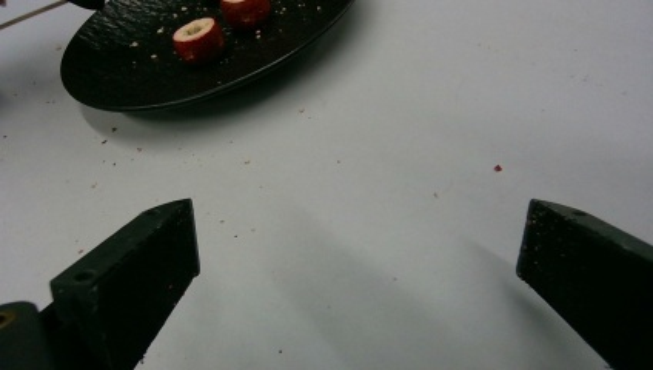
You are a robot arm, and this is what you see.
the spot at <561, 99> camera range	14 centimeters
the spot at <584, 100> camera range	14 centimeters
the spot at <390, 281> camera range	11 centimeters
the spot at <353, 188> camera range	14 centimeters
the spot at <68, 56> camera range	22 centimeters
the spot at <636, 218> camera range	11 centimeters
